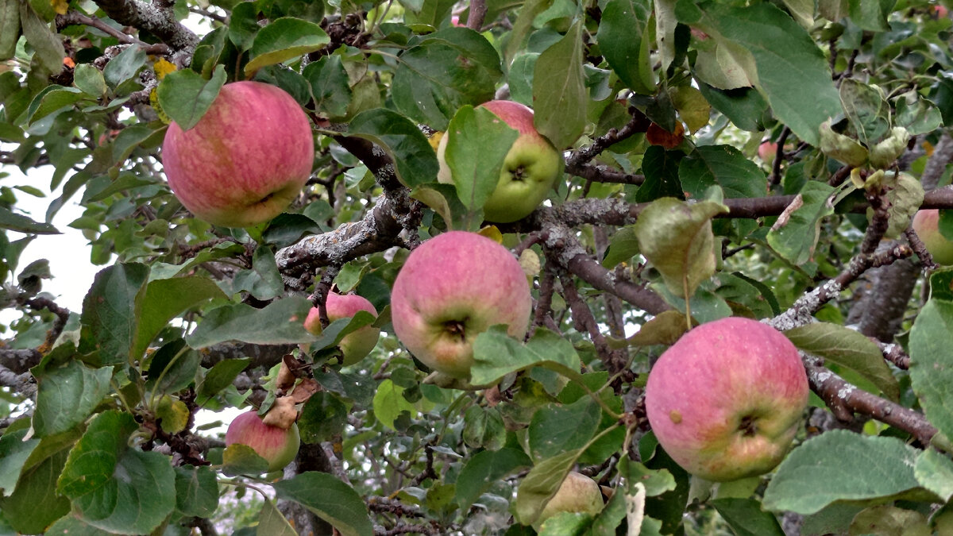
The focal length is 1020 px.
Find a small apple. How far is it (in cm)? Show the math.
Location: (727, 398)
Edge pixels: (676, 460), (781, 335)
Size in the image = √((781 - 676)² + (460 - 335)²) = 163 px
Real size ≈ 7.3 cm
Distance = focal length × real size / size in the image = 1020 × 7.3 / 163 = 45.7 cm
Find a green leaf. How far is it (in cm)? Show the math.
Location: (842, 472)
Edge pixels: (767, 487), (916, 456)
Size in the image = √((916 - 767)² + (487 - 456)²) = 152 px
Real size ≈ 6.2 cm
Distance = focal length × real size / size in the image = 1020 × 6.2 / 152 = 41.6 cm
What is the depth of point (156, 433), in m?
0.609
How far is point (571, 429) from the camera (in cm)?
52.2
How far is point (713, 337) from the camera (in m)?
0.459
